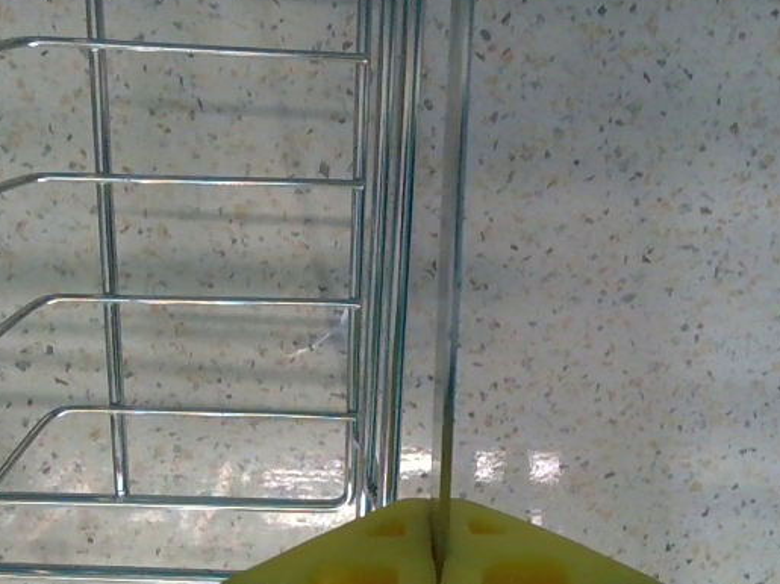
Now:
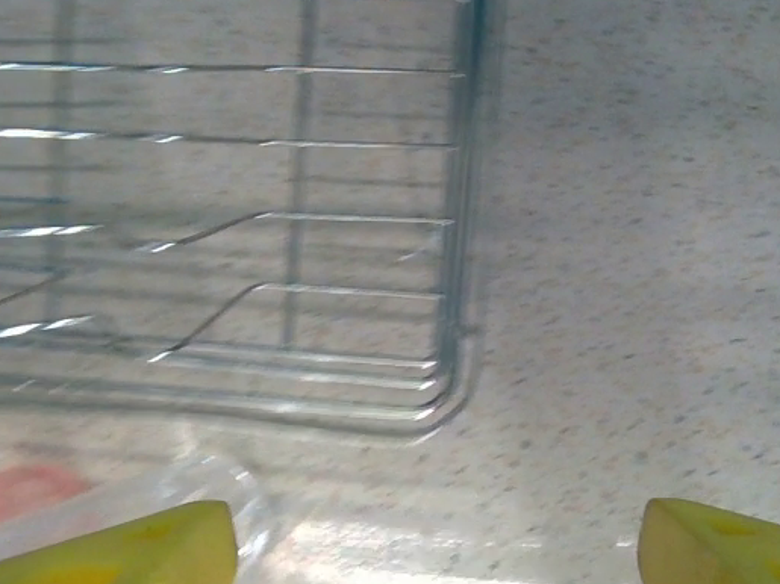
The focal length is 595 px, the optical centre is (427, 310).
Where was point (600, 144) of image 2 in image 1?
[584, 186]
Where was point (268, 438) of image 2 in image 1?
out of view
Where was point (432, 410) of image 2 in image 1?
hidden
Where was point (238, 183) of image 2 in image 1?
[23, 240]
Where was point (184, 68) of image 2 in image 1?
out of view
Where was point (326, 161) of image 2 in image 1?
[165, 205]
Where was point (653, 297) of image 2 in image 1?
[646, 399]
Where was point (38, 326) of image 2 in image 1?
out of view
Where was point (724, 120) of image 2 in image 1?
[758, 154]
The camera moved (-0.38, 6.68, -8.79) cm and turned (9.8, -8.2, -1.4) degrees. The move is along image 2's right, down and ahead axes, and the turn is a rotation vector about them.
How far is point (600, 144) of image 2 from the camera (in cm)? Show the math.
Match in image 1: (584, 186)
Lens distortion: small
Corrected for the turn = (584, 186) rotated by (-9.8, 8.2, 1.4) degrees = (677, 291)
Parallax in y = 291 - 144 = 147 px
Pixels from centre = 291 - 310 = -19 px
Depth = (focal length × move down - pixels from centre × move ahead) / parallax = (595 × 6.68 - (-19) × (-8.79)) / 147 = (3974.6 - 167.01) / 147 = 3807.59 / 147 = 25.9 cm
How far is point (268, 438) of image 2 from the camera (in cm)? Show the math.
Match in image 1: out of view, so can't triangulate
Depth ≈ 27.7 cm
